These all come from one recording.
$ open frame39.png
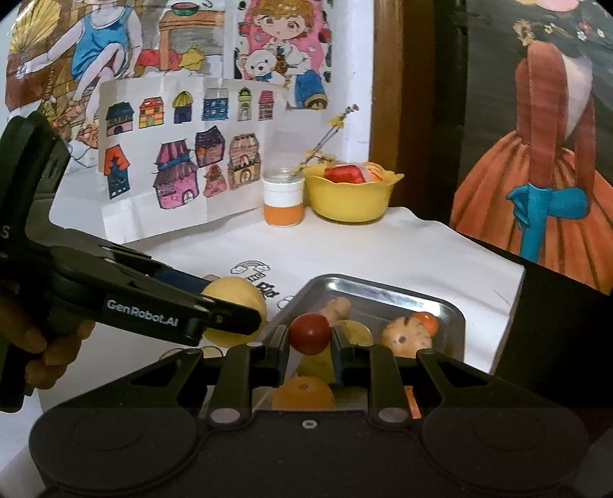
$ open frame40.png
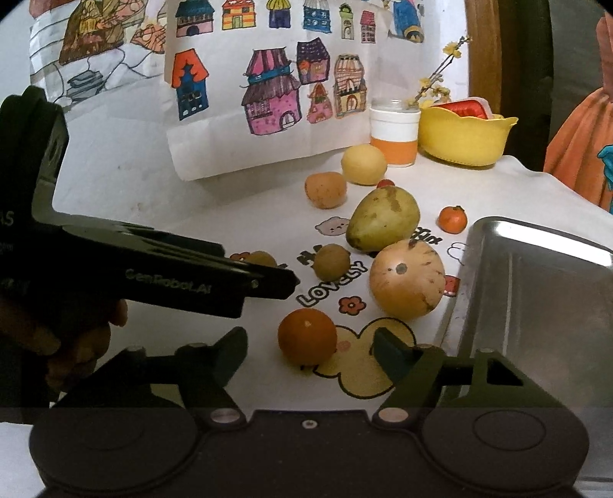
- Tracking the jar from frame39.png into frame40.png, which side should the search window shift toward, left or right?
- Right
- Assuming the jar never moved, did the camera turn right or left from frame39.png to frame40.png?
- Left
